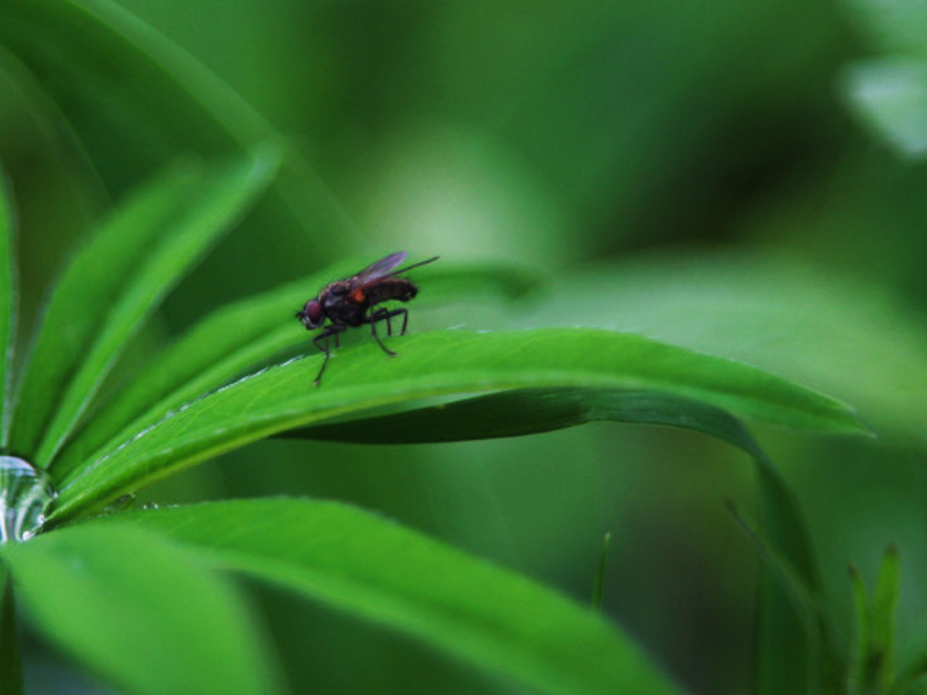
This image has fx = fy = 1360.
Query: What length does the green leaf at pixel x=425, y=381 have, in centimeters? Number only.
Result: 3.9
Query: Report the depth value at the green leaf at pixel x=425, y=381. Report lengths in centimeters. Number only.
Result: 6.6
